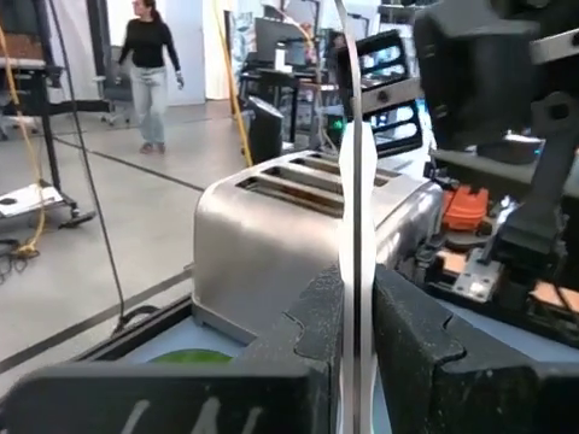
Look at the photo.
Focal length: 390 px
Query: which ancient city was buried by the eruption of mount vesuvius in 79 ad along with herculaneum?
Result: pompeii
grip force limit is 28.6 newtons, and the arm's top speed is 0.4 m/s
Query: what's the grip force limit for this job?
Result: the grip force limit is 28.6 newtons.
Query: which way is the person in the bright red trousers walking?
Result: their trousers are pale, not red
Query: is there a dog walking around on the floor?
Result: no, there's no dog in view.
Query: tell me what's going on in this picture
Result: a black gripper holds a long, thin pale item in front of a metal toaster, with a person and lab equipment in the background.
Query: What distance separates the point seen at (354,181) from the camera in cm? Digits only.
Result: 10.9
